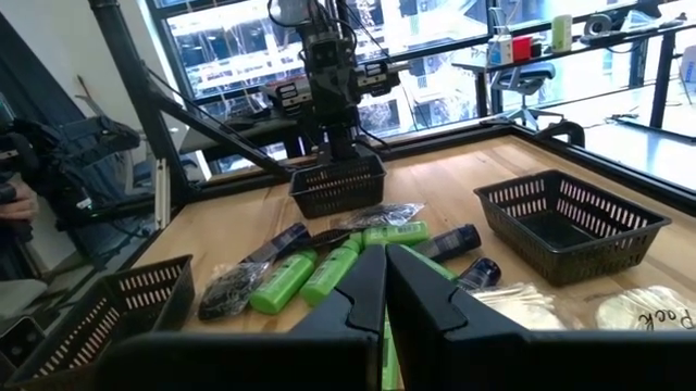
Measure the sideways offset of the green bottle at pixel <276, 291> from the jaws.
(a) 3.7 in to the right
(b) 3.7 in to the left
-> b
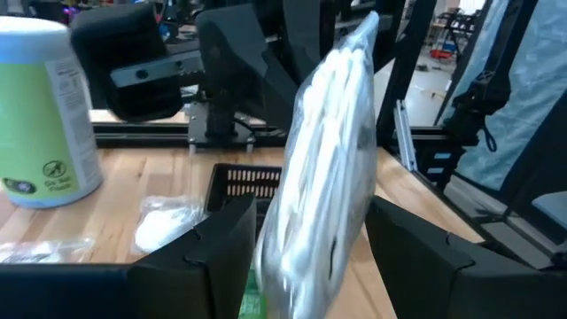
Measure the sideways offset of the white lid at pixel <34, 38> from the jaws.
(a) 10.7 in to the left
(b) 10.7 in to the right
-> a
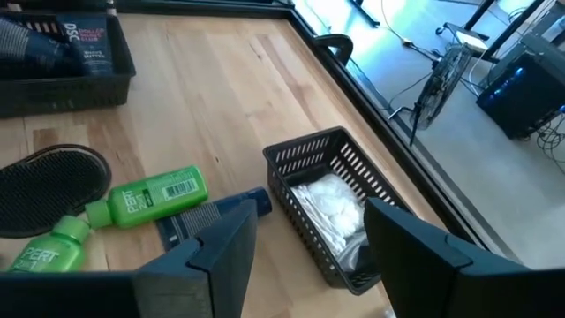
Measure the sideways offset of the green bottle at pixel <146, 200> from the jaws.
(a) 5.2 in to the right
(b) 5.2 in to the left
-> b
